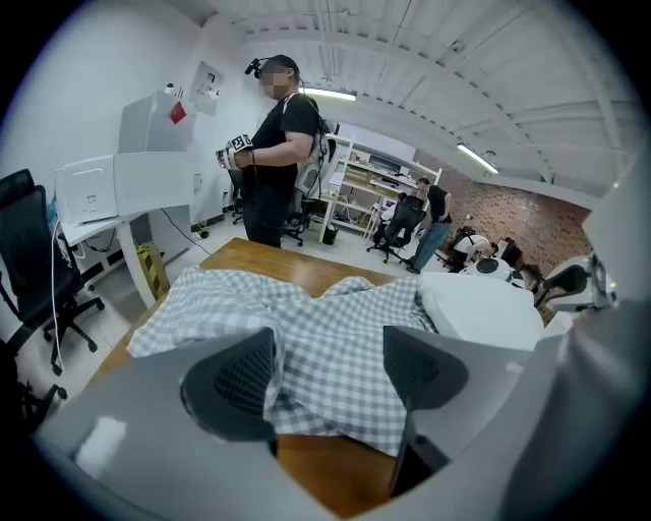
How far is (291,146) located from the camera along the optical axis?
0.697 m

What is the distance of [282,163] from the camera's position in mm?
741

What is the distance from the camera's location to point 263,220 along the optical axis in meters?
0.933

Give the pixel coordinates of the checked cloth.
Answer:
(335, 327)

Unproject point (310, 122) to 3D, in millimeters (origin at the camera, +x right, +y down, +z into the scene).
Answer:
(-91, -749, 696)

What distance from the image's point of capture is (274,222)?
96.6cm

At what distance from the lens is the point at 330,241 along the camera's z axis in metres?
2.735

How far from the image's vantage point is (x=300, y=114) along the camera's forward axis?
0.659 meters

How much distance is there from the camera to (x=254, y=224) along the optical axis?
94.0 cm

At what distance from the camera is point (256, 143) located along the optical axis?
744 mm
